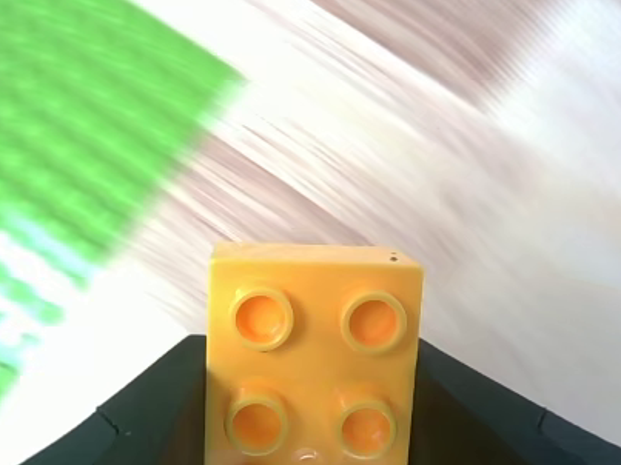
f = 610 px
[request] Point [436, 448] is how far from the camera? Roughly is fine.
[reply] 3 inches
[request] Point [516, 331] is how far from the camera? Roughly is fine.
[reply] 10 inches
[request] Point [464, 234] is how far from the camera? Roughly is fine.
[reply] 11 inches
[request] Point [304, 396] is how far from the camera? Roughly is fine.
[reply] 4 inches
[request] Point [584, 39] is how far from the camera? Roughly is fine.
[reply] 11 inches
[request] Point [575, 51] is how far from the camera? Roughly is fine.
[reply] 11 inches
